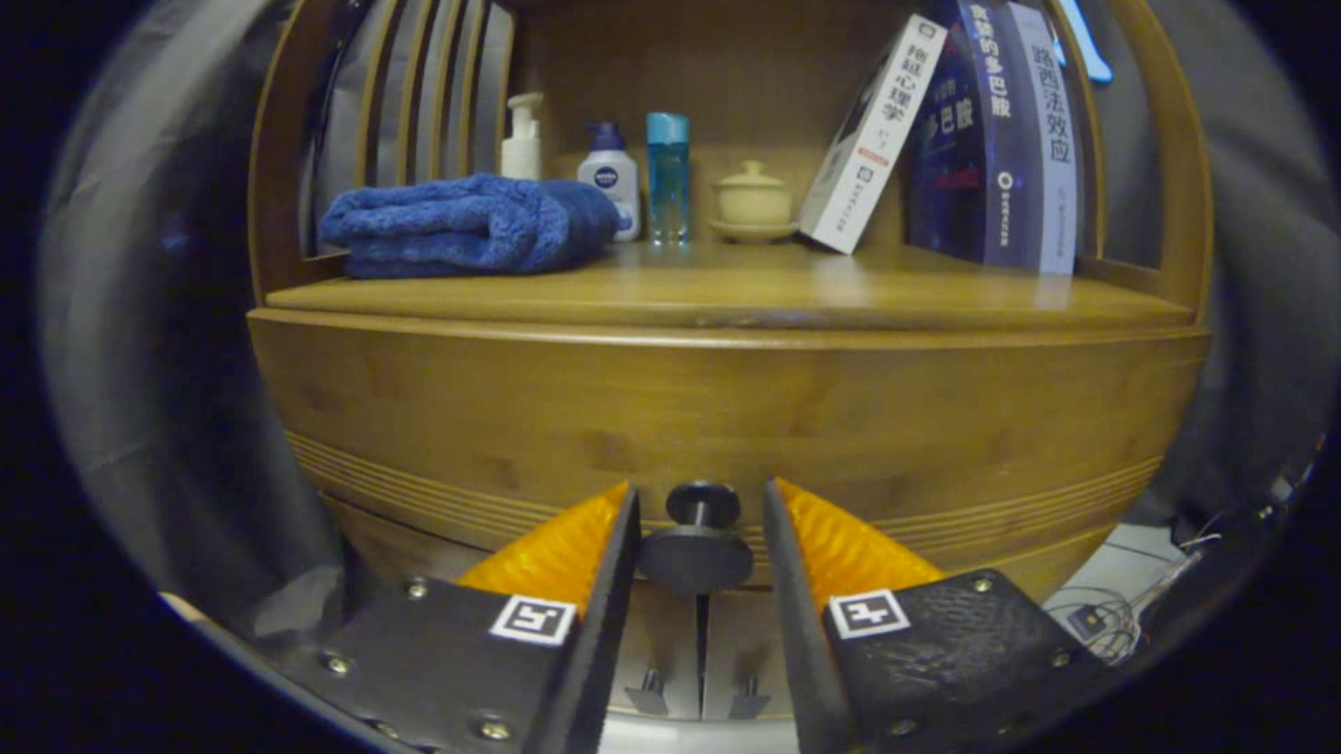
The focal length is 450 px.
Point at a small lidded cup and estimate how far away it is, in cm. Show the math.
Location: (754, 197)
Edge pixels: (714, 201), (792, 201)
Apparent size = 792 - 714 = 78 px
Physical size ≈ 7.0 cm
Depth = focal length * physical size / apparent size = 450 * 7.0 / 78 = 40.4 cm
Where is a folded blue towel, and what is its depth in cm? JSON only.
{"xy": [468, 225], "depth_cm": 20.8}
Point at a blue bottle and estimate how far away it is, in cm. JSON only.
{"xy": [668, 177], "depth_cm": 40.2}
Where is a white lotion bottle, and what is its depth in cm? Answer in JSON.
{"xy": [609, 174], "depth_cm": 41.6}
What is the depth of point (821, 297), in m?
0.166
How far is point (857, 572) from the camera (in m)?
0.084
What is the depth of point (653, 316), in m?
0.155
